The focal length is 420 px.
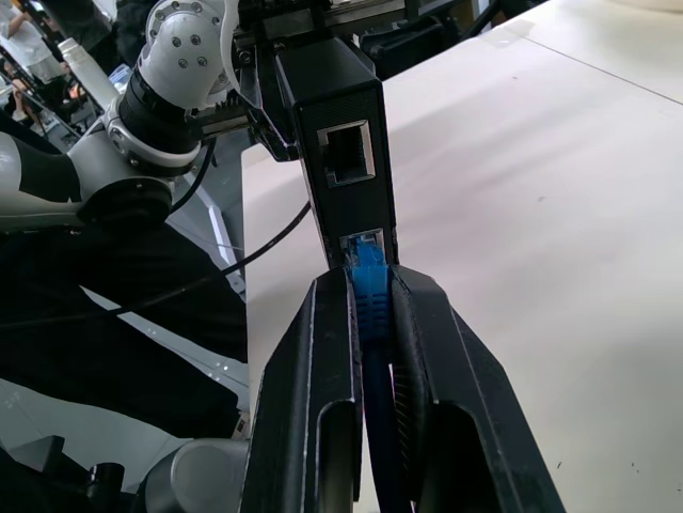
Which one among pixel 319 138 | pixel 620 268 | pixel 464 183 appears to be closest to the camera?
pixel 319 138

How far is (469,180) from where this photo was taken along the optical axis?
355 mm

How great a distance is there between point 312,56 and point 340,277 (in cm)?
6.3

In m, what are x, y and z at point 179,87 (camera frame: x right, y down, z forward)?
(-0.091, -0.098, 0.244)

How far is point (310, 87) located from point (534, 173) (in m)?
0.285

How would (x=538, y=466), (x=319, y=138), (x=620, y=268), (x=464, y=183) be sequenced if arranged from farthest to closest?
(x=464, y=183) → (x=620, y=268) → (x=319, y=138) → (x=538, y=466)

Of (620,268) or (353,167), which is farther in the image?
(620,268)

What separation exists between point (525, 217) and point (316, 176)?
0.244 m

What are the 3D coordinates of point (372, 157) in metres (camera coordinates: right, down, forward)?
(0.009, -0.023, 0.100)

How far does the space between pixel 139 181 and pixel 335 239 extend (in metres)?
0.226

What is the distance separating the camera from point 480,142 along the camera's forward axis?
0.384 metres

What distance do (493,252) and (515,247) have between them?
0.048 ft

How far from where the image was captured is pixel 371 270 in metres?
0.091

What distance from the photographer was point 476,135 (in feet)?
1.298

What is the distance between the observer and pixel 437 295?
0.261 ft

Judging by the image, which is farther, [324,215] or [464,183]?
[464,183]

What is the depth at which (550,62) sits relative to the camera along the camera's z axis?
42.8cm

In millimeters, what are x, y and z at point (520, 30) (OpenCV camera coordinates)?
(224, -273, 506)

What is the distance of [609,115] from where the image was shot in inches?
13.38

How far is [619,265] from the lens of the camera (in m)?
0.242

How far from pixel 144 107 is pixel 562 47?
41.7cm

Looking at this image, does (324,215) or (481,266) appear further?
(481,266)

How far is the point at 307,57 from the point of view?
4.34 inches
